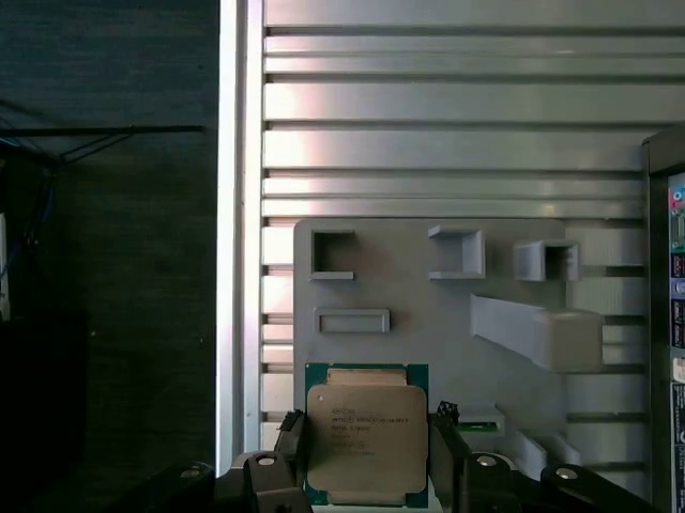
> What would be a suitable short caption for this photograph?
Gripper holding a computer processor
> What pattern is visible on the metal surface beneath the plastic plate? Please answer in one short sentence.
Parallel horizontal grooves run across the metal surface.
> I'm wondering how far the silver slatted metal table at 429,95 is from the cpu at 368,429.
Straight line: 0.284 metres.
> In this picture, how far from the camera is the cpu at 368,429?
It's 0.152 metres away.
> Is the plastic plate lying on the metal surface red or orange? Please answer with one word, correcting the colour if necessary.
Grey
